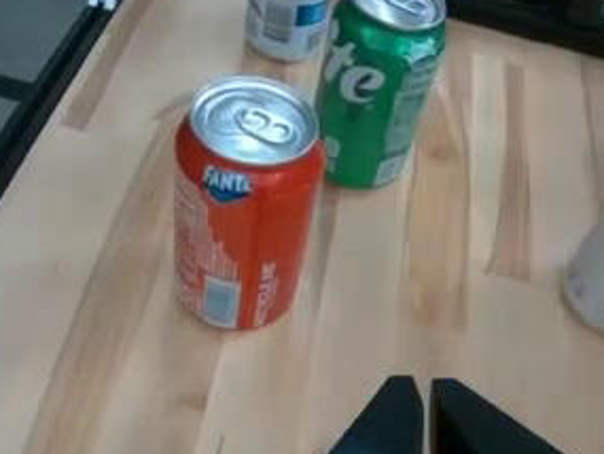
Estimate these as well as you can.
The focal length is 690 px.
object length the orange Fanta can ... 12.6 centimeters
required jaw opening for the orange Fanta can ... 6.1 centimeters
viewer distance to the orange Fanta can ... 28.6 centimeters
